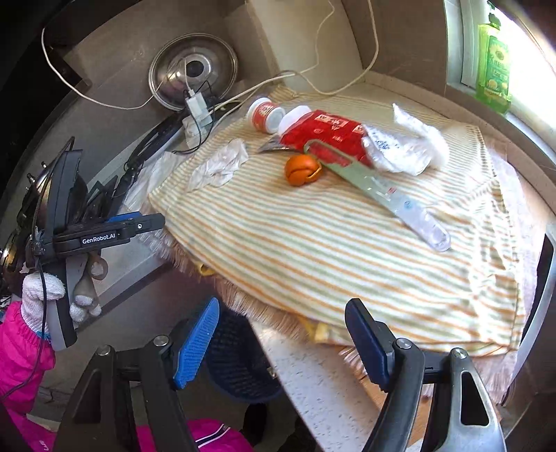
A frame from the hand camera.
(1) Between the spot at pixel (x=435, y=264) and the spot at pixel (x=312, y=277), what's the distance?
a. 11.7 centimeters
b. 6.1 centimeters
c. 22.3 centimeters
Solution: a
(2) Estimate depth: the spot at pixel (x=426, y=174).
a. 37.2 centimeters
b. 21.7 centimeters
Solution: b
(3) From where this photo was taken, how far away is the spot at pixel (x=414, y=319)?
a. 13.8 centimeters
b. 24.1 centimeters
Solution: a
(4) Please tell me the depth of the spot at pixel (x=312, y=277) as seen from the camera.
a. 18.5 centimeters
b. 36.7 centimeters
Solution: a
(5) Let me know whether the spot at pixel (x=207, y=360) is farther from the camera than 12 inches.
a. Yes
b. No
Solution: a
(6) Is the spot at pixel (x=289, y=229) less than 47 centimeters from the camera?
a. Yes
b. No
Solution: a
